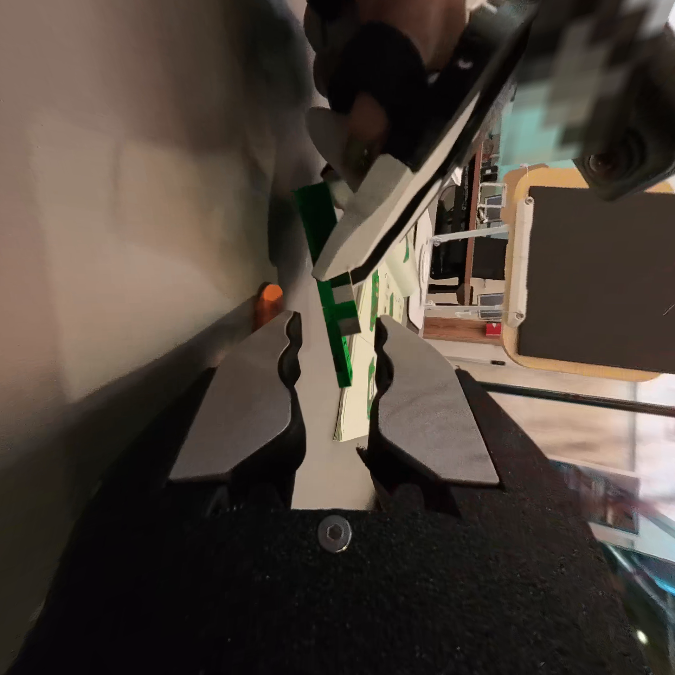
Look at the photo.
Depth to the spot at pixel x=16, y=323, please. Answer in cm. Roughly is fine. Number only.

7

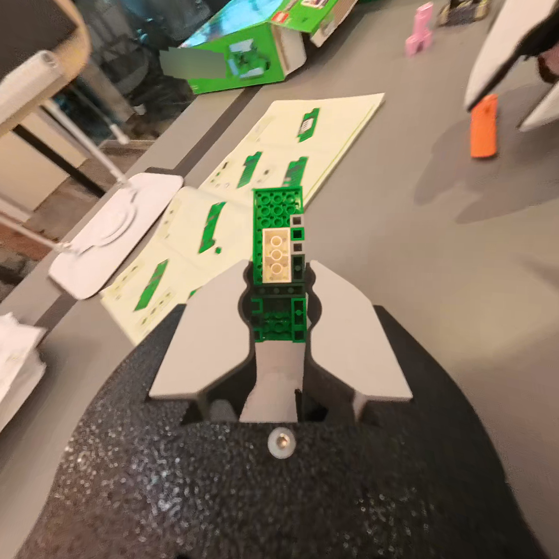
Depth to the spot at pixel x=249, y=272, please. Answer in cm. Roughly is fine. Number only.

12

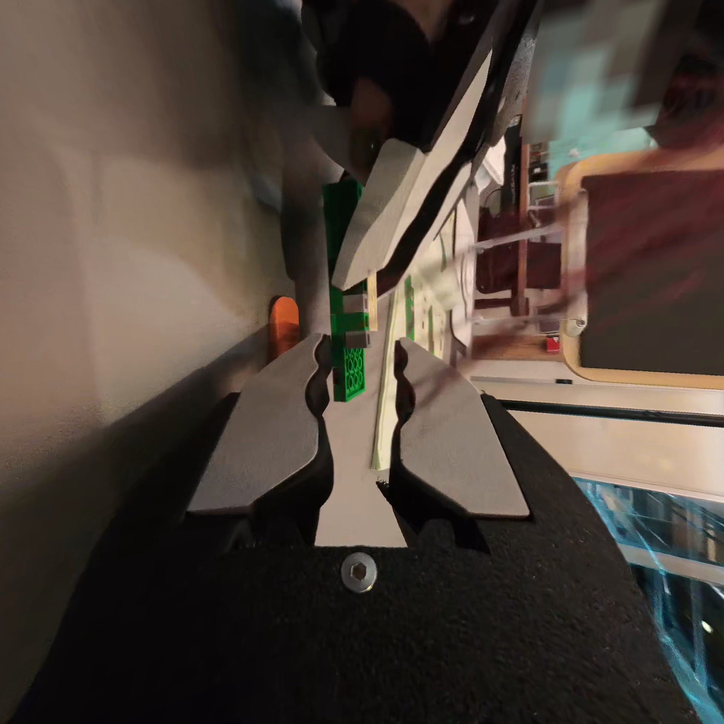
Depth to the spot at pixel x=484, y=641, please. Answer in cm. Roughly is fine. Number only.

4

